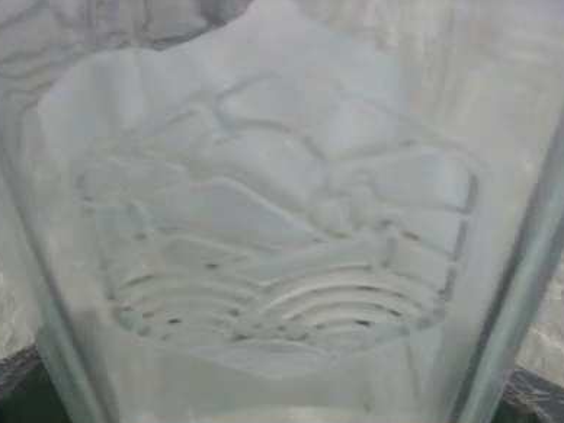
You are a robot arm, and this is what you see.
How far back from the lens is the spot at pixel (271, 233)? Roughly 2.9in
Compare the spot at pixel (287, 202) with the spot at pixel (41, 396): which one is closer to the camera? The spot at pixel (287, 202)
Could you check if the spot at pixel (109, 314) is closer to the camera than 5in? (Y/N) Y
